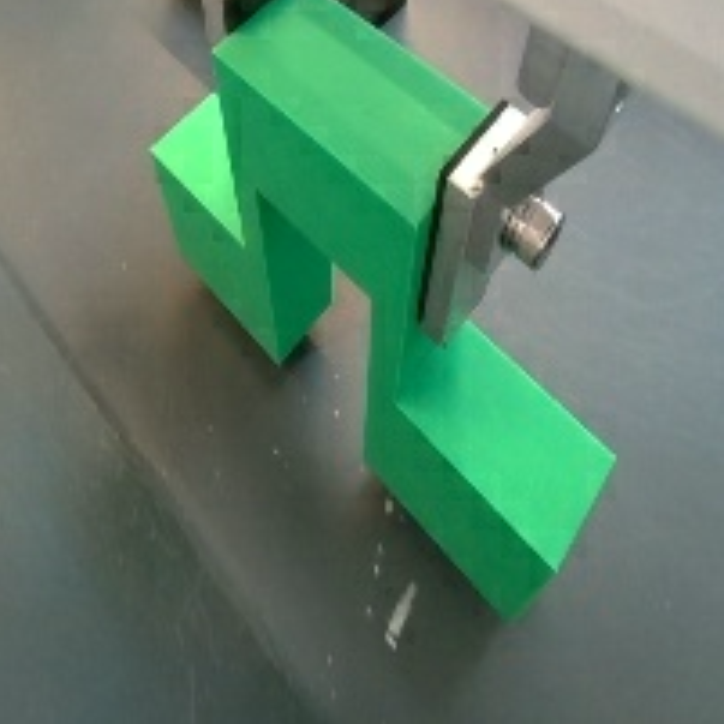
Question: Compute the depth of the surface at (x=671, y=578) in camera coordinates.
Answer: 0.203 m

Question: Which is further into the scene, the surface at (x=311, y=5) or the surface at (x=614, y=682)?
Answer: the surface at (x=614, y=682)

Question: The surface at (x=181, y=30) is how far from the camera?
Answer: 0.299 m

